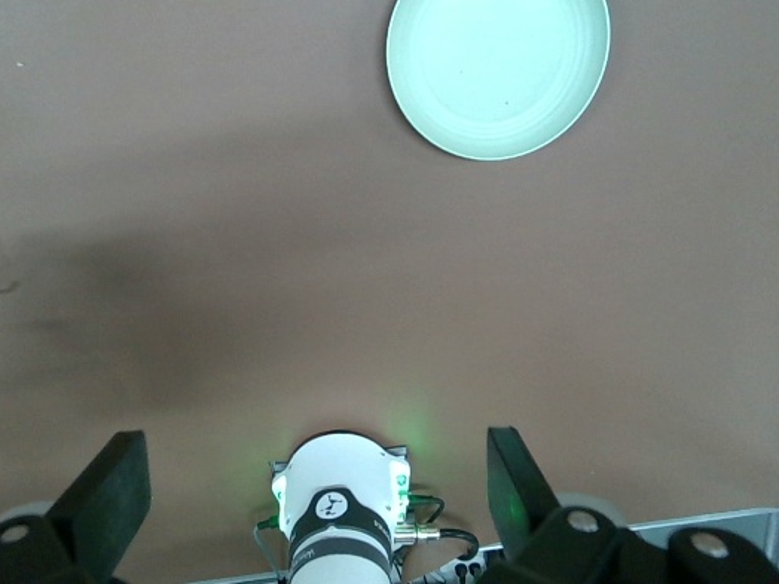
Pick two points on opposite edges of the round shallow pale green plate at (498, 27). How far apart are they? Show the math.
Real size ≈ 22.0 cm
Edge pixels: (387, 43), (608, 43)
Size in pixels = 608 - 387 = 221 px
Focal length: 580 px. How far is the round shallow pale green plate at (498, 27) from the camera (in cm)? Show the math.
Depth = focal length * real size / size in pixels = 580 * 22.0 / 221 = 57.7 cm
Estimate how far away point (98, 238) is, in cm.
65.7
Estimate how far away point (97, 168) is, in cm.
62.8
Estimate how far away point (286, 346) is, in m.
0.709
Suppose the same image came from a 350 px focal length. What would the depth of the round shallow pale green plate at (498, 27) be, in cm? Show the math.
Depth = focal length * real size / size in pixels = 350 * 22.0 / 221 = 34.8 cm
